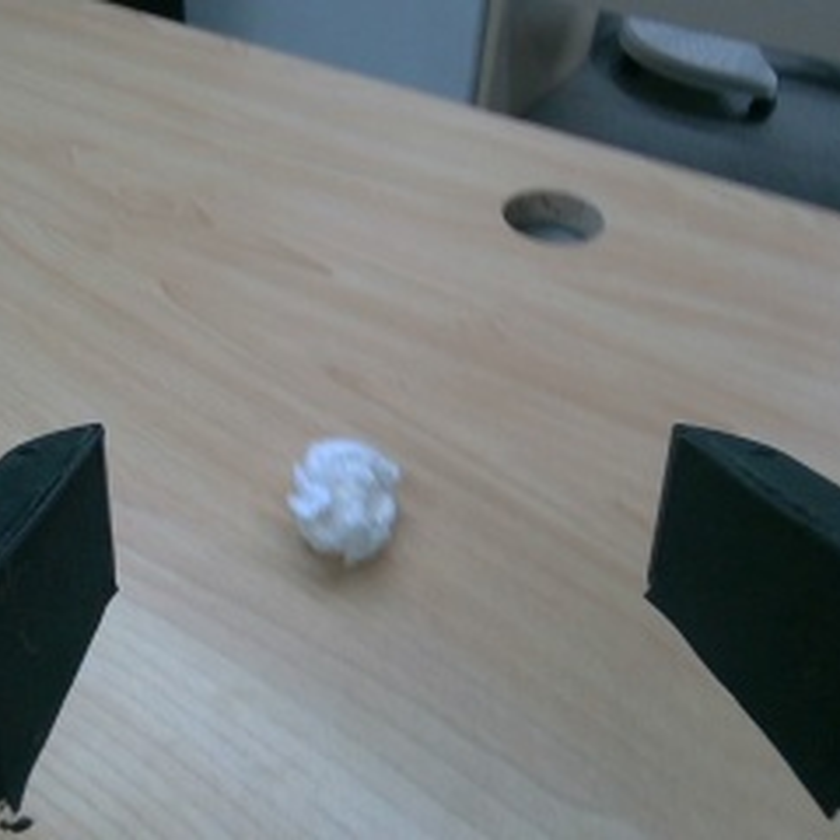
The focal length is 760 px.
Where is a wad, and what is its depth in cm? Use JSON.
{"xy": [344, 498], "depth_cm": 22.5}
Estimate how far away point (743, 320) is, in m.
0.32
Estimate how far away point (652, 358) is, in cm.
30.3
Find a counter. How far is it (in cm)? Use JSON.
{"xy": [99, 229], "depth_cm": 36.9}
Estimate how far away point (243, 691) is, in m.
0.21
